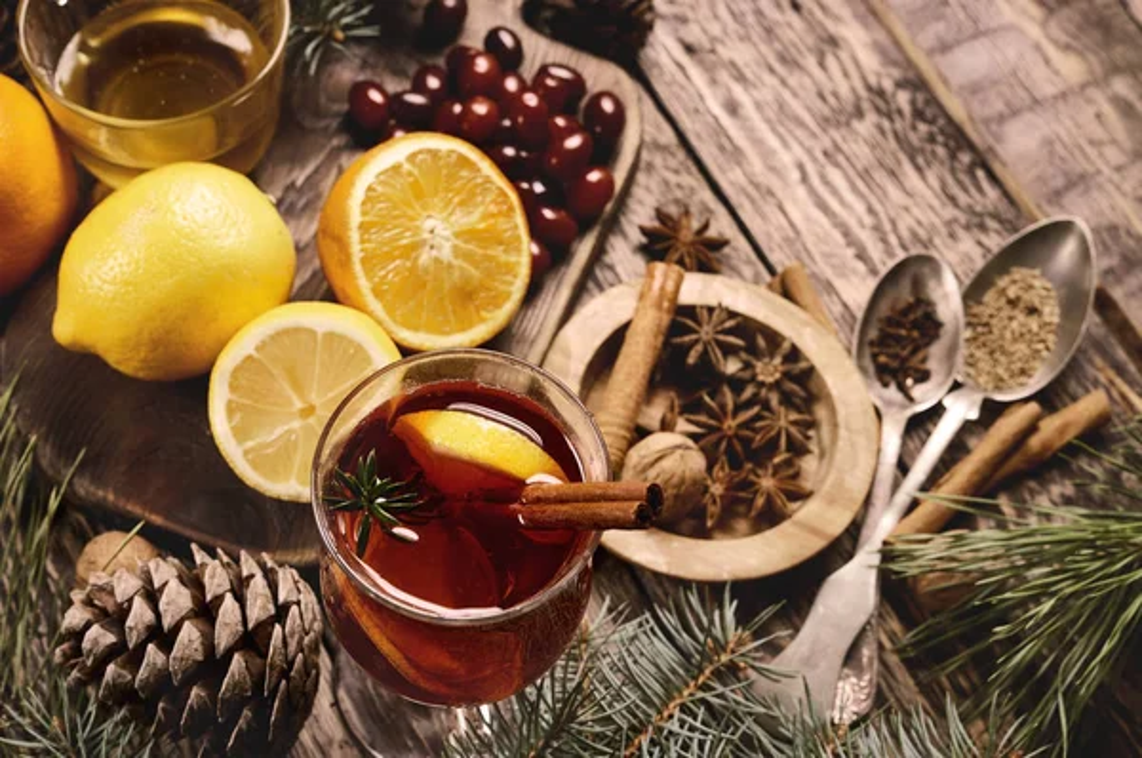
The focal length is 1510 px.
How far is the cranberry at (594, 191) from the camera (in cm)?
53.6
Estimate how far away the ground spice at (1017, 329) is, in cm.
55.0
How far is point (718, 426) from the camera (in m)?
0.530
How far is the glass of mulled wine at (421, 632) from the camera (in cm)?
40.6
